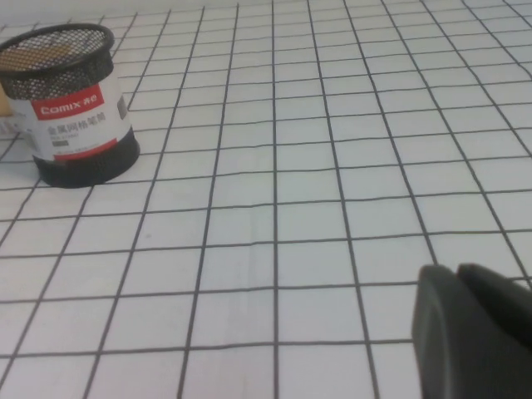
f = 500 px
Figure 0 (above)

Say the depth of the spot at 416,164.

14.7 in

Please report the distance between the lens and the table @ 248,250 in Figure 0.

12.7 in

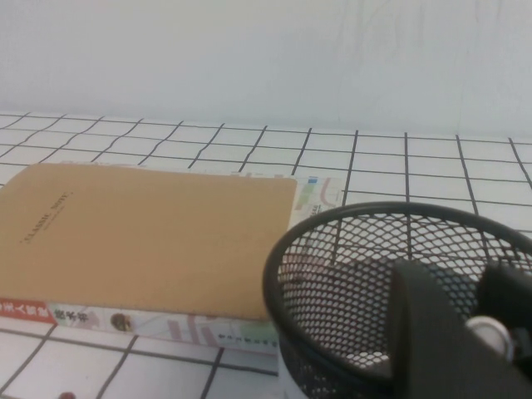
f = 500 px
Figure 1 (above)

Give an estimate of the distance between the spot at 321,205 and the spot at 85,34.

14.0 in

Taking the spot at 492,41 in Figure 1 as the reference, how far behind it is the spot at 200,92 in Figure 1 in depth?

3.7 in

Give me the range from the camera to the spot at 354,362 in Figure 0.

10.0 in

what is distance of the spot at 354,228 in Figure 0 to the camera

12.9 in

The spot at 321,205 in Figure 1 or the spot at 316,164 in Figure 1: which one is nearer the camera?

the spot at 321,205 in Figure 1

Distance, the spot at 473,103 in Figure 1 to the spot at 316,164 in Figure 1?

6.7 in

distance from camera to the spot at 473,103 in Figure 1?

19.2 in

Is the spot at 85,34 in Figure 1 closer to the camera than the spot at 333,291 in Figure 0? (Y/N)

N

